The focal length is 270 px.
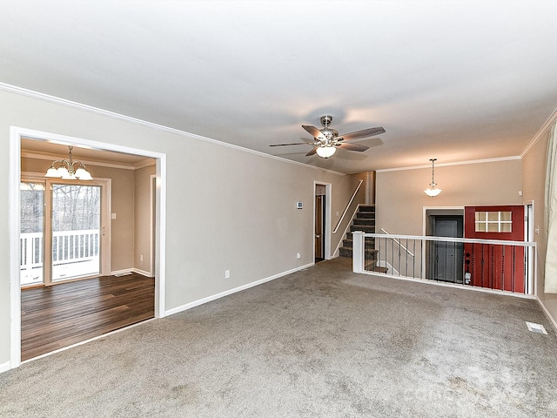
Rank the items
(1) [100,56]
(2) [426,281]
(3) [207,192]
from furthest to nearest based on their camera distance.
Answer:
1. (2) [426,281]
2. (3) [207,192]
3. (1) [100,56]

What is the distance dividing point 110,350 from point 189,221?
5.82 feet

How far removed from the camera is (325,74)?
2.14 m

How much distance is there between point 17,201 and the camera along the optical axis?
2.47 meters

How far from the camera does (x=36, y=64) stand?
2.01 m

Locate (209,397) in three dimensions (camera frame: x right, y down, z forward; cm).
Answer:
(-54, 146, 207)

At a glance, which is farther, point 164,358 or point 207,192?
point 207,192

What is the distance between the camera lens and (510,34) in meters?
1.64

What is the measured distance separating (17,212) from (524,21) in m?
4.11

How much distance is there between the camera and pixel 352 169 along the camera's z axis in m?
6.95

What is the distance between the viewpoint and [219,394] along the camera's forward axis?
2100 mm

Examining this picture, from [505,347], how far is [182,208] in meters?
4.13

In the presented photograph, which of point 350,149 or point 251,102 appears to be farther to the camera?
point 350,149

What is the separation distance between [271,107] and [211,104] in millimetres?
641

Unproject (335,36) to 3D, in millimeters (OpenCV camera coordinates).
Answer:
(357, -1082, 1668)

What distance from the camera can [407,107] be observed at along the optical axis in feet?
9.20

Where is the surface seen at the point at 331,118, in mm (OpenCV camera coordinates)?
(614, -1050, 3104)

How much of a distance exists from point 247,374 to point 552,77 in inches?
140

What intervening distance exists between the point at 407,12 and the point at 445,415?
2.60 metres

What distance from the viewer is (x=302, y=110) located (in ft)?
9.55

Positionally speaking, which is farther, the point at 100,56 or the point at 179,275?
the point at 179,275

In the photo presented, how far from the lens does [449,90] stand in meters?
2.41

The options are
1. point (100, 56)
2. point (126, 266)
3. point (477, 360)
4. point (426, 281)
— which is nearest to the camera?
point (100, 56)
